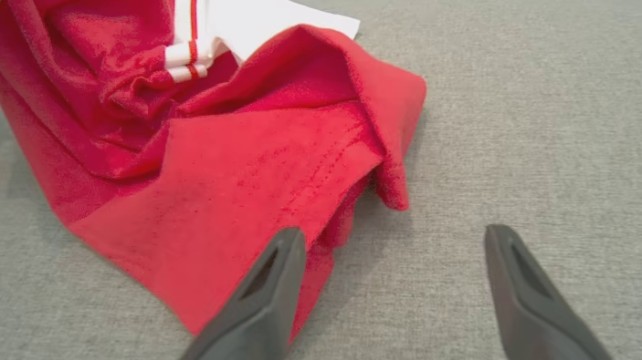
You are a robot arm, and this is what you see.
In camera coordinates, pixel x=524, y=293 has a depth of 3.2 inches.
Depth-wise, of pixel x=219, y=109 and pixel x=156, y=196, the nearer is pixel x=156, y=196.
The estimated distance from pixel x=156, y=196 to pixel x=54, y=13 is 4.2 inches.
The estimated distance from pixel x=219, y=109 to pixel x=524, y=293 is 6.7 inches.
Of pixel x=213, y=165 and pixel x=470, y=324, the one nearer the lens is pixel x=470, y=324.
Pixel x=635, y=124 sits 8.3 inches from the camera.
The depth at pixel x=54, y=13 is 8.7 inches.
